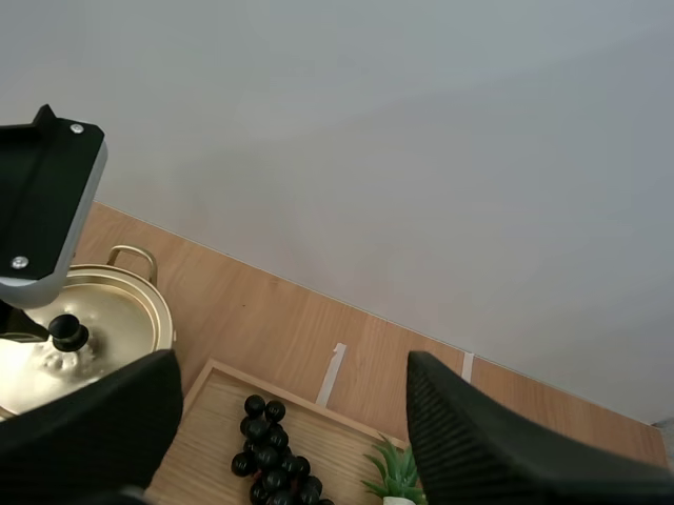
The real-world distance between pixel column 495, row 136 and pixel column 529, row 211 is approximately 82 millimeters.
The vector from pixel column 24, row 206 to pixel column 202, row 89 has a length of 212 millimeters.
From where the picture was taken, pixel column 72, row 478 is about 71 millimeters away.
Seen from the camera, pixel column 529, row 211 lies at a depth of 361 millimeters.
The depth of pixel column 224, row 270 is 535 millimeters.
